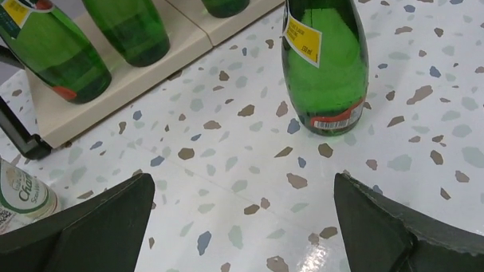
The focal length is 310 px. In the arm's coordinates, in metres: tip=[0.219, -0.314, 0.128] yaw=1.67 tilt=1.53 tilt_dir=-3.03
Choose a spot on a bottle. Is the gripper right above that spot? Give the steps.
Bottle: at (323, 41)
Going straight down, the gripper lands at: (289, 256)
Gap right in the picture ~ 0.051 m
Gap up in the picture ~ 0.103 m
Picture right, in the arm's axes = (cos(yaw), sin(yaw)) = (cos(1.67), sin(1.67)) = (-0.099, 0.995)
Picture up, in the arm's axes = (-sin(yaw), cos(yaw)) = (-0.995, -0.099)
Move = gap right * picture right + gap up * picture up = 0.051 * (-0.099, 0.995) + 0.103 * (-0.995, -0.099) = (-0.108, 0.041) m
New position = tip + move = (0.219, -0.314) + (-0.108, 0.041) = (0.111, -0.273) m
Distance to move = sqrt((-0.108)**2 + 0.041**2) = 0.116 m
Lined up (within 0.02 m)? 0.116 >= 0.02, so no
